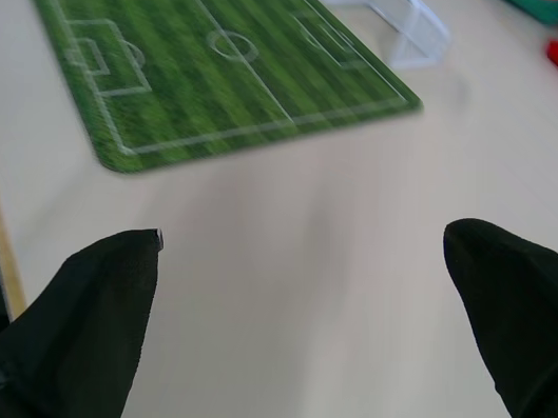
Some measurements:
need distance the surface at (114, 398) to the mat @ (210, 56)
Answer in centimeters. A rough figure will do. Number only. 26
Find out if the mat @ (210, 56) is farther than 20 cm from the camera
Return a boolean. true
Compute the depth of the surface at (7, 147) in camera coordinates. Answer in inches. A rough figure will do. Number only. 8
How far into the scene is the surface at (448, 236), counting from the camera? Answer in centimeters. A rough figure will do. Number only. 10
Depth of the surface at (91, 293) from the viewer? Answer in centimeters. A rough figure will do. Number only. 7
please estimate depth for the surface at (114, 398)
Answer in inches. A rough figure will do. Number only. 3
